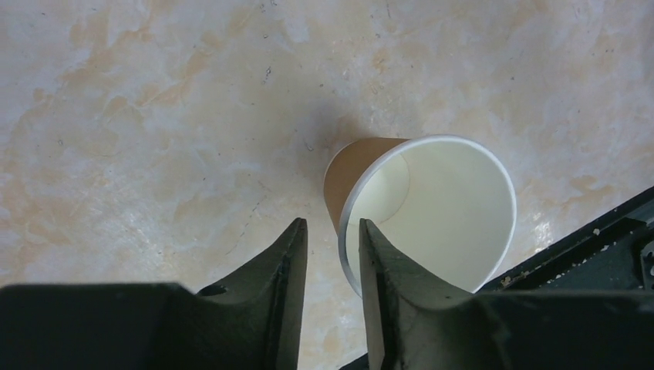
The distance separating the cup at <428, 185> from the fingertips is 9.4cm.
